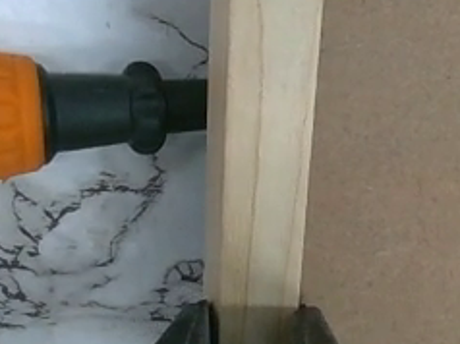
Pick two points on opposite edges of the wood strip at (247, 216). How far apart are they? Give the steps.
True size: about 1.7 cm
Endpoints: (208, 213), (304, 221)
Size in pixels = sqrt((304 - 208)^2 + (221 - 213)^2) = 96 px
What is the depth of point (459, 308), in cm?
18.4
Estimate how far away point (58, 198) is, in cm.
15.5
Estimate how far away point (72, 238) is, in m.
0.159
